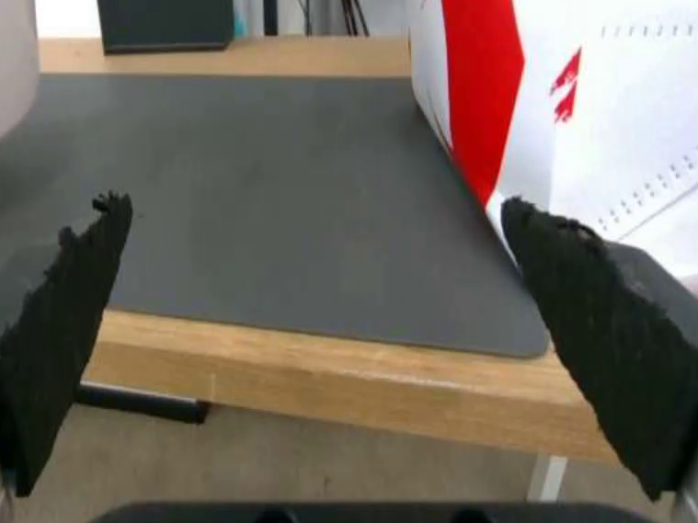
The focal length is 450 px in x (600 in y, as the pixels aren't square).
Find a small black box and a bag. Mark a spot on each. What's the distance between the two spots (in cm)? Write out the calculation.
Small black box: at (157, 9), depth ≈ 70.2 cm
Bag: at (562, 0), depth ≈ 18.3 cm
Offset across the image ≈ 35.6 cm
Depth offset = 70.2 - 18.3 = 51.9 cm
Total distance = √(offset across the image² + depth offset²) = √(35.6² + 51.9²) = 62.9 cm
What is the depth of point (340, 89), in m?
0.507
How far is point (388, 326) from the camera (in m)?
0.204
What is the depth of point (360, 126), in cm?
41.2
